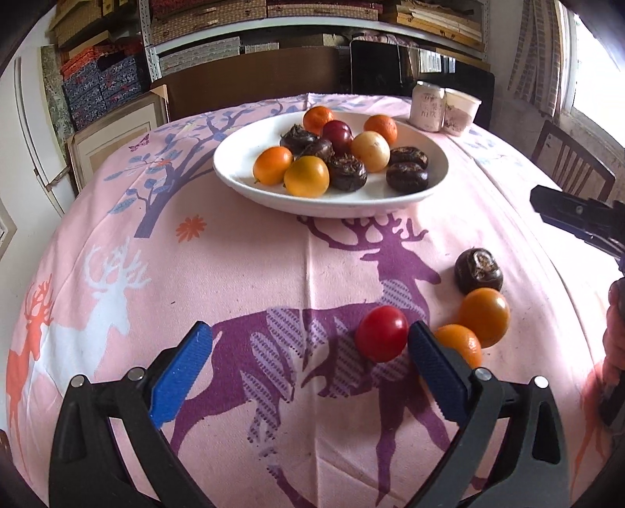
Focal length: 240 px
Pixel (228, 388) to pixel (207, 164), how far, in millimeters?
I'd say 267 millimeters.
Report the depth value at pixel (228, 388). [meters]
Depth: 0.115 meters.
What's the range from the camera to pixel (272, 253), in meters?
Somewhere near 0.177 meters.
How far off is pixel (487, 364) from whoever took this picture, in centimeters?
It's roughly 11.1 centimeters from the lens.
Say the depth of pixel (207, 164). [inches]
I'd say 10.9 inches.
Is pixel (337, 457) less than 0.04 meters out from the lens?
no
